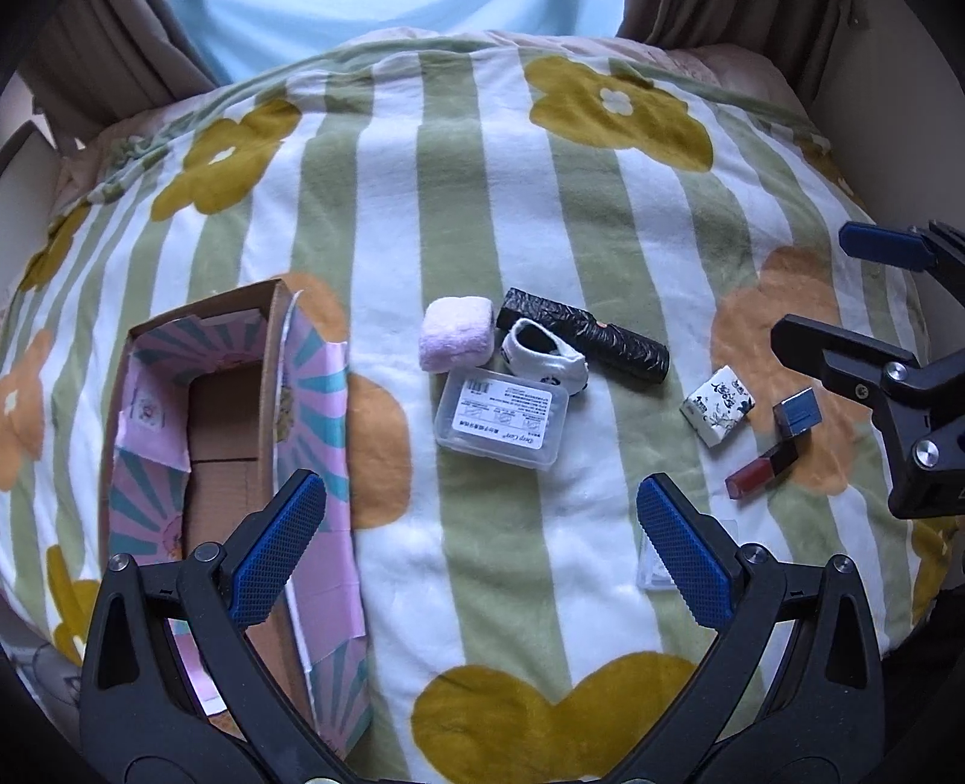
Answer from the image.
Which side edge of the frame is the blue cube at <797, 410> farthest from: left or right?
Left

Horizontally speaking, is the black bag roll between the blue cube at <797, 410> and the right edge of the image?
No

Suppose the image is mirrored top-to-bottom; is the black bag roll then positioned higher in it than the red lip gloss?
No

